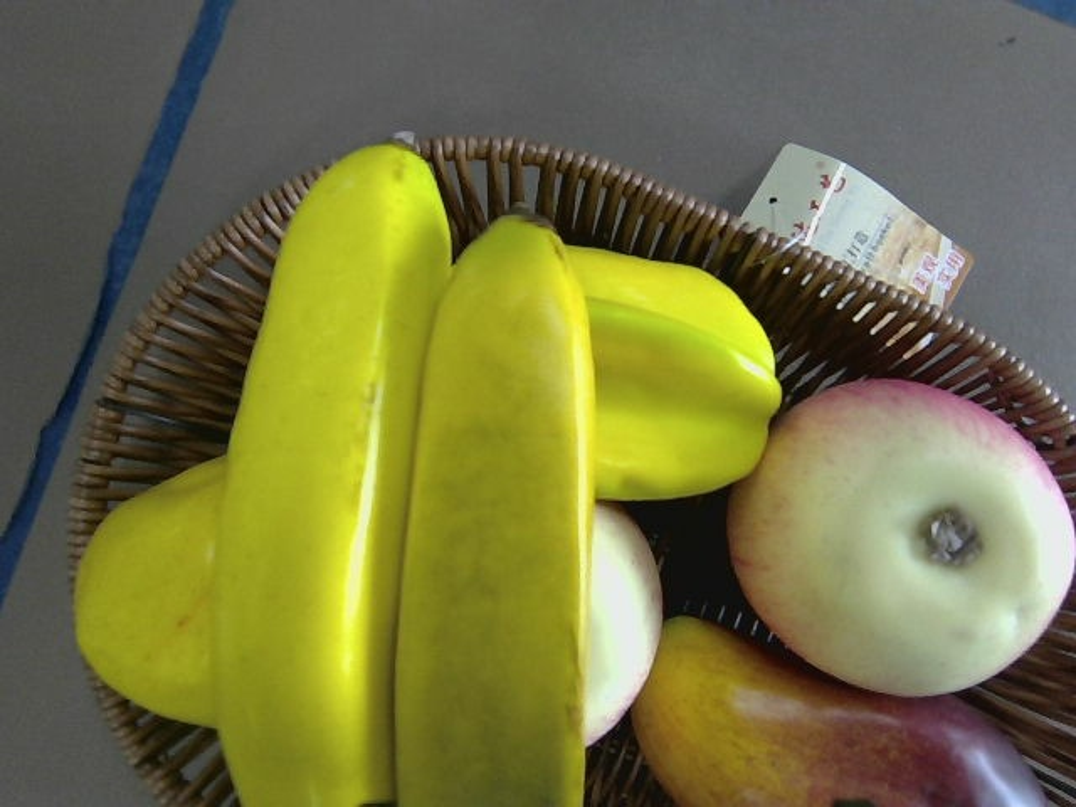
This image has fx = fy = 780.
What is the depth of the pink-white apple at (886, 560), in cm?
19.5
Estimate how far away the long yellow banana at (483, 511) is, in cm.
15.2
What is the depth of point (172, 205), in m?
0.262
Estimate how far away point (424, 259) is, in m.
0.168
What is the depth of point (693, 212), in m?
0.211
